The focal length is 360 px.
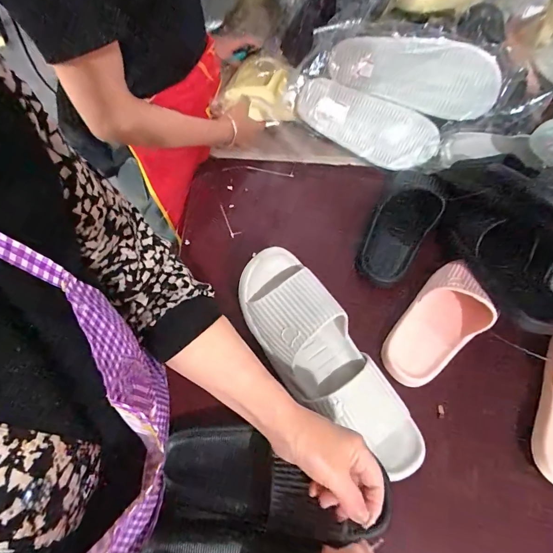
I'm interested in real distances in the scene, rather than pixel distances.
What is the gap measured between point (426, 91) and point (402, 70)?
0.059 m

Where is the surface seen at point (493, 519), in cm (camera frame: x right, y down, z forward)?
(27.3, 30.5, 48.6)

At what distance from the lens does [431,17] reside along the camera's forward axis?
67.6 centimetres

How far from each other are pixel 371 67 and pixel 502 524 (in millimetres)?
733

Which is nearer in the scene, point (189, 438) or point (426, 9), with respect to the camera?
point (189, 438)

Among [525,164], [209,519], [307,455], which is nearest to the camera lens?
[307,455]

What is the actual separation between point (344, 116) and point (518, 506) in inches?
26.35

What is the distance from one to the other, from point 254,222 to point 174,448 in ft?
1.284

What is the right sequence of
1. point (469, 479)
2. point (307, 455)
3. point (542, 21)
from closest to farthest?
point (307, 455) → point (469, 479) → point (542, 21)

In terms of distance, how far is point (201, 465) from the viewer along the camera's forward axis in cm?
46.1

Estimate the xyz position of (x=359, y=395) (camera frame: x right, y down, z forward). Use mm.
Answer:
(105, 150, 476)

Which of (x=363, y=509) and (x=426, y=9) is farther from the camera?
(x=426, y=9)

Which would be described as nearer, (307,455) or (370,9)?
(307,455)

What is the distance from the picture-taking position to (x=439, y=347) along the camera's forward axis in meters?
0.556

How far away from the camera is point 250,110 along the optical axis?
2.302 ft

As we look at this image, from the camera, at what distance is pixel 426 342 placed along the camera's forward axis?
55.9 cm

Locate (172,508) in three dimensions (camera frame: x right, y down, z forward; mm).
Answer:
(-124, 274, 440)

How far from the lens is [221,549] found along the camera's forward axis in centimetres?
42.1

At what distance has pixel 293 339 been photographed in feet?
1.540

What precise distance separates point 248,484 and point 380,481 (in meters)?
0.169

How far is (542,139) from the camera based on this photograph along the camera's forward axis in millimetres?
625

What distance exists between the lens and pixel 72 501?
0.616 ft

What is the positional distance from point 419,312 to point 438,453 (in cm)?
19.4
